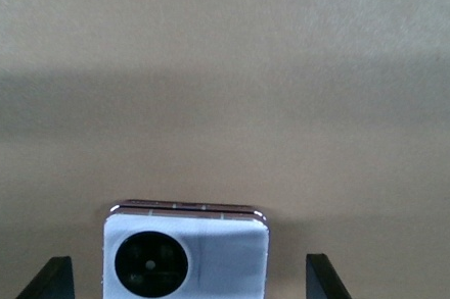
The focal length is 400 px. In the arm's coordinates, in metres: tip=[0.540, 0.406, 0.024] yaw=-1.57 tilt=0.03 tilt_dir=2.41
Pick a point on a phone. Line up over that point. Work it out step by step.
Phone: at (185, 268)
Spot straight below the gripper: (191, 251)
Error right in the picture ≈ -0.003 m
Error up in the picture ≈ -0.008 m
Picture right, in the arm's axes = (cos(yaw), sin(yaw)) = (cos(-1.57), sin(-1.57)) = (0.001, -1.000)
Picture up, in the arm's axes = (-sin(yaw), cos(yaw)) = (1.000, 0.001)
Move = error right × picture right + error up × picture up = -0.003 × (0.001, -1.000) + (-0.008) × (1.000, 0.001) = (-0.008, 0.003) m
New position = tip + move = (0.540, 0.406) + (-0.008, 0.003) = (0.532, 0.409) m
Distance to move = √((-0.008)² + 0.003²) = 0.009 m
Lined up before the move (within 0.02 m)? 0.009 < 0.02, so yes
